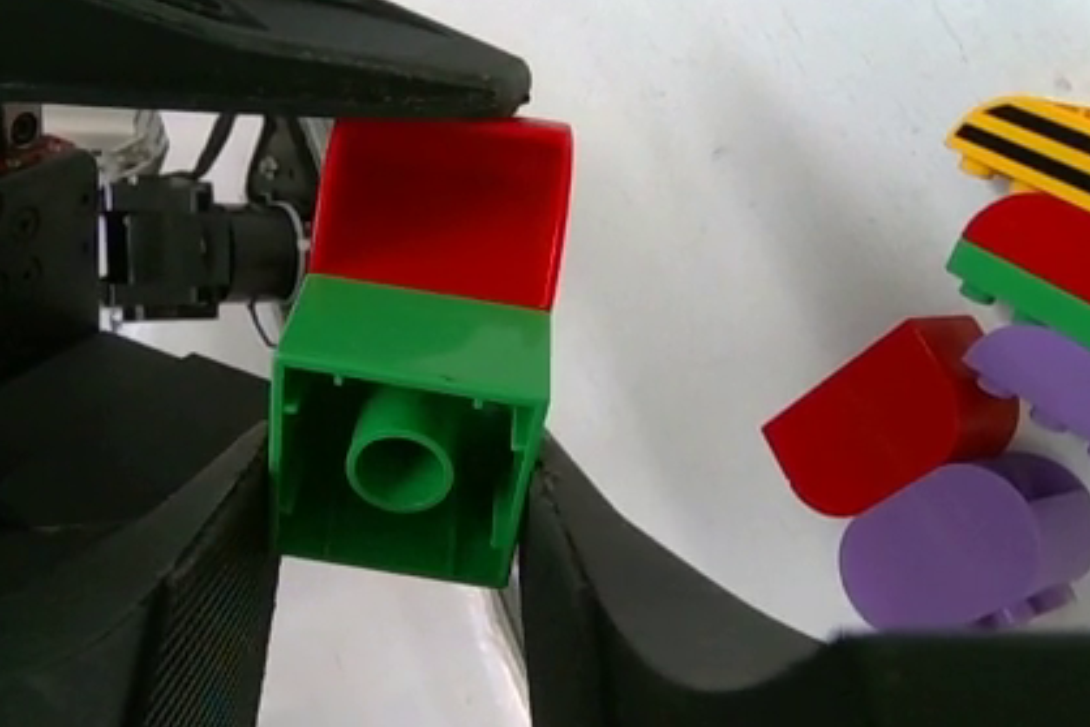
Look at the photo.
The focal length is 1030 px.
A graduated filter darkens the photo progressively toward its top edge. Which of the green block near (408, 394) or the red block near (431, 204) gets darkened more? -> The red block.
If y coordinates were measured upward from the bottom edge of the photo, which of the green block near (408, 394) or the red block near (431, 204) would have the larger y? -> The red block.
